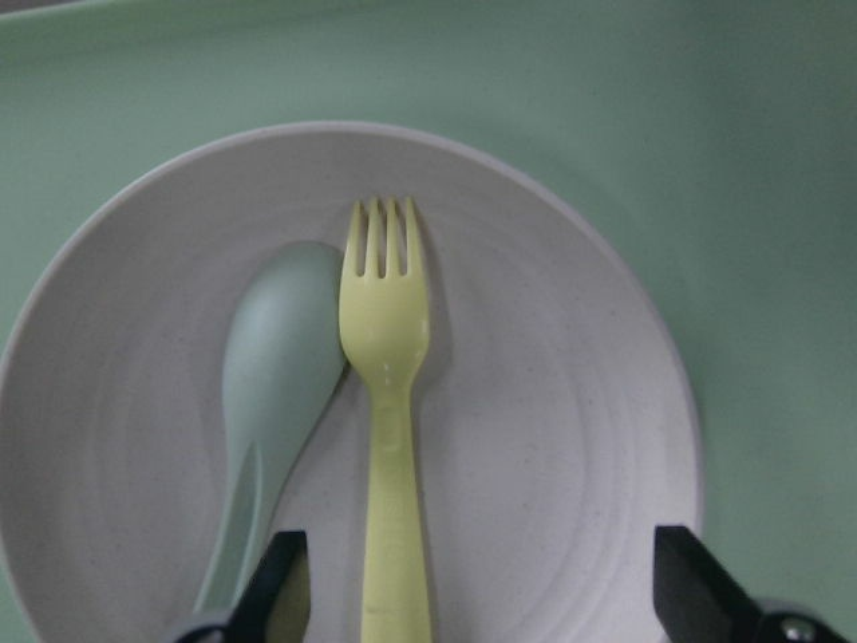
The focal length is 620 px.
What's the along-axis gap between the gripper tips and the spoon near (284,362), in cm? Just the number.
2.3
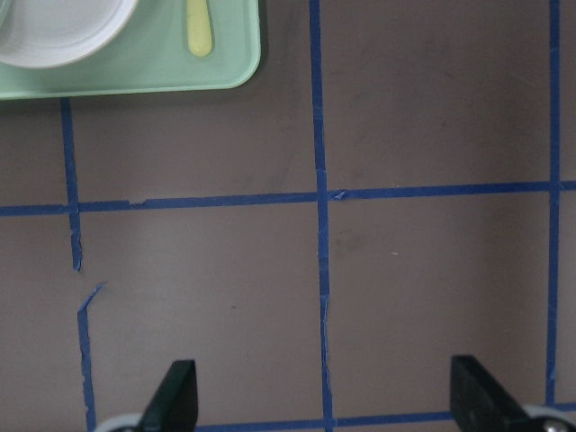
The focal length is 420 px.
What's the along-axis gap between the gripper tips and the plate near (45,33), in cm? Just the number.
25.0
